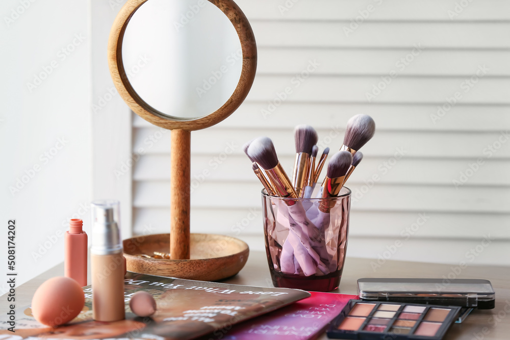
The estimated length of the eyeshadow palette at column 430, row 291 is 14 centimetres.
From where the picture was taken, the makeup brush at column 303, row 155 is about 81 centimetres away.
To fit around the pump dispenser cap at column 105, row 228, the fingers should spread 2 centimetres.
The segment joining the makeup brush at column 303, row 155 and the wooden mirror base tray at column 200, row 262 has a length of 16 centimetres.
The estimated width of the glass brush holder at column 306, row 240 is 9 centimetres.
